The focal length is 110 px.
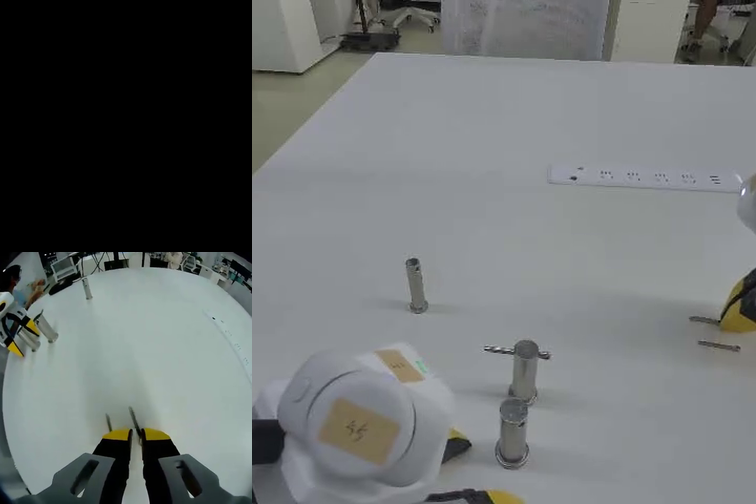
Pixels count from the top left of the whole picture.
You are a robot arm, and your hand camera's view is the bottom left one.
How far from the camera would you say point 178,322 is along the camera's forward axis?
179 millimetres

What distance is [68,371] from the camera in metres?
0.150

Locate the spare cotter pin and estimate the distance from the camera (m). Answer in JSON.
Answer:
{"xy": [109, 422], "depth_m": 0.124}

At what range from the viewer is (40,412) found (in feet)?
0.424

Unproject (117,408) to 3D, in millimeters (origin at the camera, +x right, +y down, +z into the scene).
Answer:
(-10, 37, 129)

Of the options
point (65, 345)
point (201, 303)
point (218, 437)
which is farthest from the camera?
point (201, 303)

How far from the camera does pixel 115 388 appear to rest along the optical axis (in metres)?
0.138

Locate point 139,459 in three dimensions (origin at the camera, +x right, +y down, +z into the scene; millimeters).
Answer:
(15, 97, 106)

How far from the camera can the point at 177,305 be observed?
0.662 feet

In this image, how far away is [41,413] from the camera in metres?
0.129

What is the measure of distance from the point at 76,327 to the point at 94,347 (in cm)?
7.1

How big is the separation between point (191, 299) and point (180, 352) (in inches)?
9.00

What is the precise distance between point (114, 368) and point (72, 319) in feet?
0.515

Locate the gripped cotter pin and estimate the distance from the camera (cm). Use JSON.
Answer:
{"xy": [134, 419], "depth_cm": 12.4}

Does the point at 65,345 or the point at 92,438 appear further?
the point at 65,345

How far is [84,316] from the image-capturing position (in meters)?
0.195

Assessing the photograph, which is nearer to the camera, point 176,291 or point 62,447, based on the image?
point 62,447

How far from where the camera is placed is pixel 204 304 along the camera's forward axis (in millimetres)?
214

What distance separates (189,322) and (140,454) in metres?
0.242
